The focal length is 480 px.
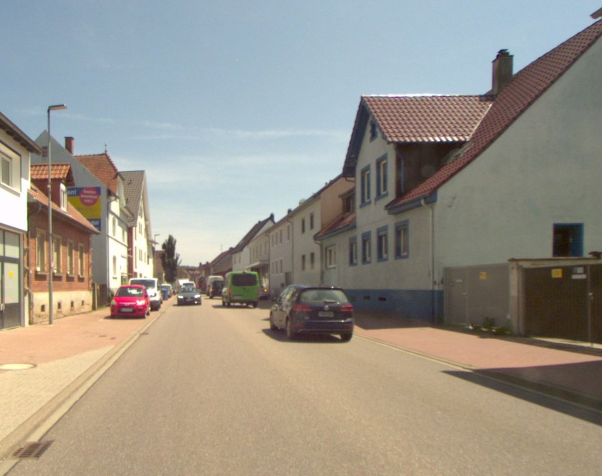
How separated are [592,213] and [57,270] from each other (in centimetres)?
2018

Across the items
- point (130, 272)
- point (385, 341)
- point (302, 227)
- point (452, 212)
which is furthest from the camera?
point (130, 272)

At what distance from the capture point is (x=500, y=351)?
40.1 feet

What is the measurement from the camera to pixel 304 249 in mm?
36123

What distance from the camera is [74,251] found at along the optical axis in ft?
71.9

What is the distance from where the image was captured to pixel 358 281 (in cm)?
2516

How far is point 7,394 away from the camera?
6339mm

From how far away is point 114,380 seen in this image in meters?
7.96

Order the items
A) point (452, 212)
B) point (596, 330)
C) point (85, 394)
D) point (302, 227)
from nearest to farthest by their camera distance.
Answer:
point (85, 394) < point (596, 330) < point (452, 212) < point (302, 227)

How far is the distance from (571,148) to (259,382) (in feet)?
50.2

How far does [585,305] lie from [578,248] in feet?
25.4

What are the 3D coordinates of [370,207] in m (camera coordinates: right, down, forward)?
(2.80, -1.28, 23.81)

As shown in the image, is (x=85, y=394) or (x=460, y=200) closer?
(x=85, y=394)

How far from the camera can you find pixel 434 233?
1804cm

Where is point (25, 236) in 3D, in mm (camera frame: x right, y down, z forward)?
(-9602, -138, 15245)

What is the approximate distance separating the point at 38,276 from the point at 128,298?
181 inches

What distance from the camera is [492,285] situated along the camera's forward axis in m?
15.3

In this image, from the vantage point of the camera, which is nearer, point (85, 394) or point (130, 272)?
point (85, 394)

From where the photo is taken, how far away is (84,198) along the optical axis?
3068cm

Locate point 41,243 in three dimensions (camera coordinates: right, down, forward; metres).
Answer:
(-10.43, 0.13, 17.71)

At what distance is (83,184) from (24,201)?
1665 centimetres

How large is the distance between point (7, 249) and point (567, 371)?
14.9 metres
